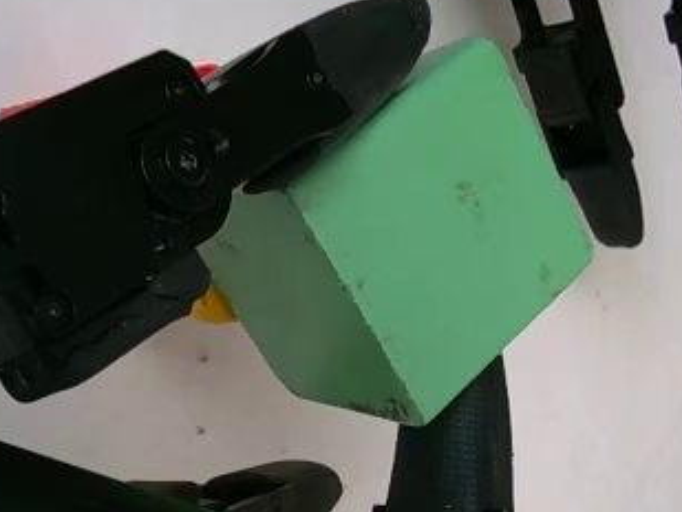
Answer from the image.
Operator: what depth is point 133,416 at
[A] 0.275 m
[B] 0.147 m
Robot: [A]
Operator: How far does point 226,54 sit from point 140,402?
[A] 0.116 m
[B] 0.208 m
Robot: [A]
Operator: Is point 541,76 less than 0.7 m out from the lens?
[A] No
[B] Yes
Robot: [B]
Operator: distance from camera to point 268,418?
[A] 0.522 m
[B] 0.308 m
Robot: [B]
Operator: Point 616,208 farther than point 226,54 by?
[A] 0.121 m
[B] 0.057 m
Robot: [B]
Operator: Measure point 616,208 to point 122,45, straight line.
[A] 0.194 m
[B] 0.134 m
Robot: [A]
